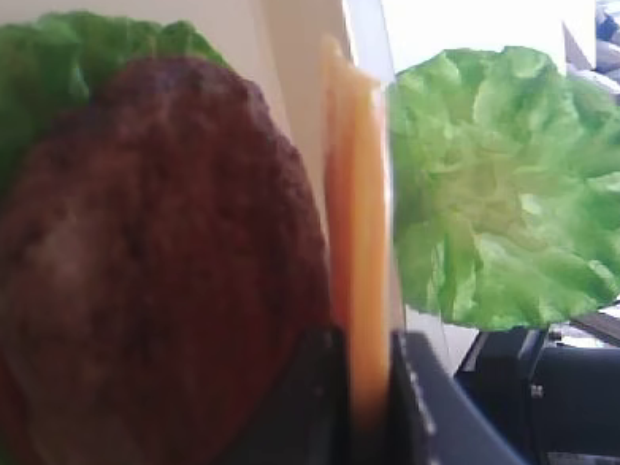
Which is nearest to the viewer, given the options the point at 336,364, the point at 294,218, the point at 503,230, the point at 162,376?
the point at 336,364

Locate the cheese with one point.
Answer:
(355,238)

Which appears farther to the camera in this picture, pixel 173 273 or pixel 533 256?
pixel 533 256

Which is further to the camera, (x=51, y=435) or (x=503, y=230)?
(x=503, y=230)

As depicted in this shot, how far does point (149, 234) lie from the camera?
133 millimetres

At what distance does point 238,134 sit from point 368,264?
6.3 centimetres

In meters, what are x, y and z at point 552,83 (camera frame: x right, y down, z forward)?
(0.086, -0.053, 0.270)

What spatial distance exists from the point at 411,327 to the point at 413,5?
0.493ft

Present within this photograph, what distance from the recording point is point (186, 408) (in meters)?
0.139

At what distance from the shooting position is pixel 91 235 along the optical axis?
0.121 meters

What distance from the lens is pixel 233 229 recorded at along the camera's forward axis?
15.5cm

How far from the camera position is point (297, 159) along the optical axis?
17.6cm

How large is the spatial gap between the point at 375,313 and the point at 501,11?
436mm

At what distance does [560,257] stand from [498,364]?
6.97 inches

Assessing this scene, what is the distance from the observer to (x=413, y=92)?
29.1 cm

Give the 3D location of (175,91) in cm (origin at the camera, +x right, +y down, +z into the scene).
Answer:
(-2.4, -2.5, 13.9)

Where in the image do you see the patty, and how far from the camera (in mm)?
(151, 286), 133 mm

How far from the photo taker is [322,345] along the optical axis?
4.38 inches

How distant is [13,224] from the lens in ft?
0.380
